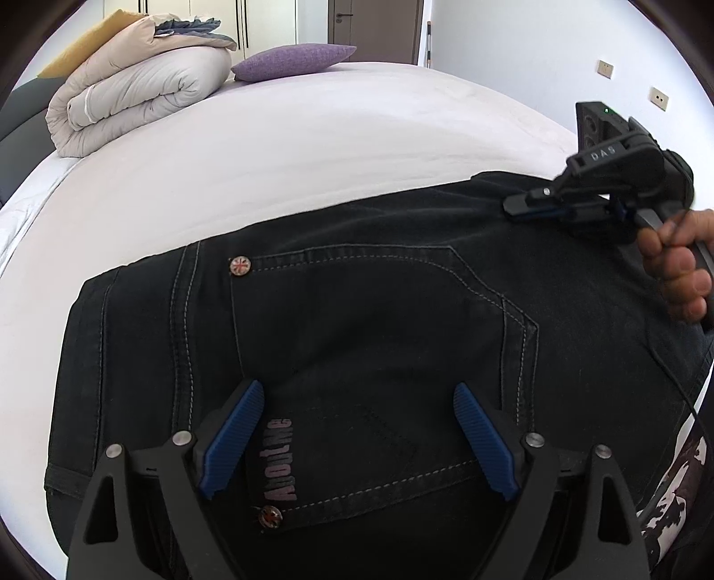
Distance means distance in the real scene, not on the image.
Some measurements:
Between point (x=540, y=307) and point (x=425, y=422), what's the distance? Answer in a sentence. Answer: distance from point (x=540, y=307) to point (x=425, y=422) is roughly 95mm
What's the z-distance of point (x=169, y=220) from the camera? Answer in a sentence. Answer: Along the camera's viewing axis, point (x=169, y=220) is 230mm out.
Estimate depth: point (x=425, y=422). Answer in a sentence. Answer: The camera sees point (x=425, y=422) at a depth of 107mm.
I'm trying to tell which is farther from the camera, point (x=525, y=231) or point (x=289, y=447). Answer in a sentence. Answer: When point (x=525, y=231) and point (x=289, y=447) are compared by camera distance, the farther is point (x=525, y=231).
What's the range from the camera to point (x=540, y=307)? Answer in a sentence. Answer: Looking through the camera, point (x=540, y=307) is about 136mm away.
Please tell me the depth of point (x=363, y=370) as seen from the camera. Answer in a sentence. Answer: From where the picture was taken, point (x=363, y=370) is about 118mm away.
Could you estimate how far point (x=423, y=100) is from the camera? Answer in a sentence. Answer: By my estimate, point (x=423, y=100) is 438mm from the camera.
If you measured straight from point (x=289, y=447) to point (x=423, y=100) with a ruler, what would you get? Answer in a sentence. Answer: Point (x=423, y=100) lies at a distance from point (x=289, y=447) of about 619mm.
